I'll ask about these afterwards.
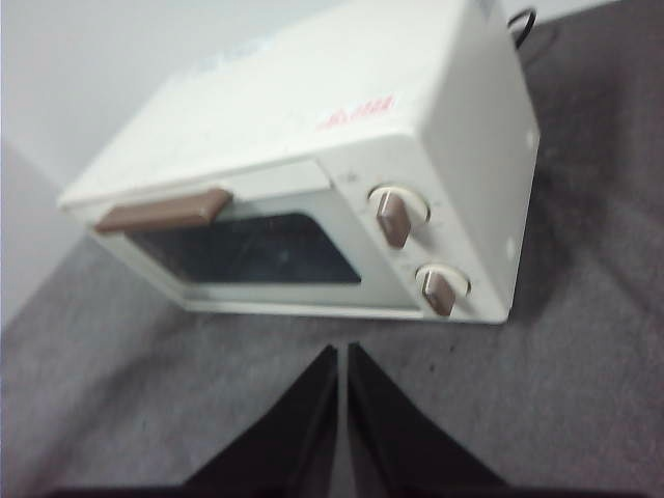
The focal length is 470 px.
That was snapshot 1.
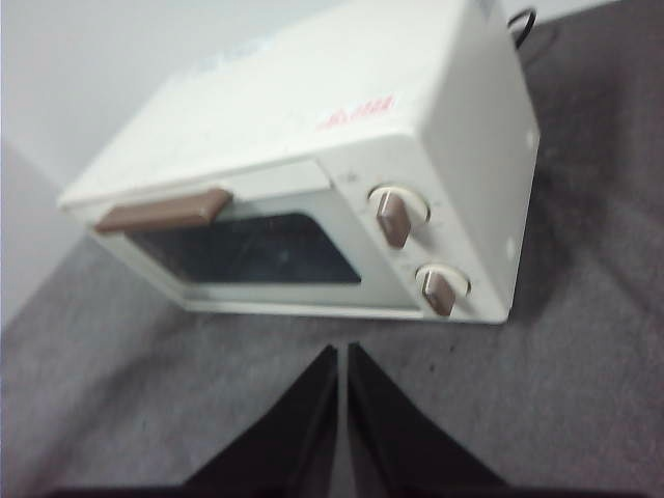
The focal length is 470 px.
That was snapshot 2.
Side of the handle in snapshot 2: left.
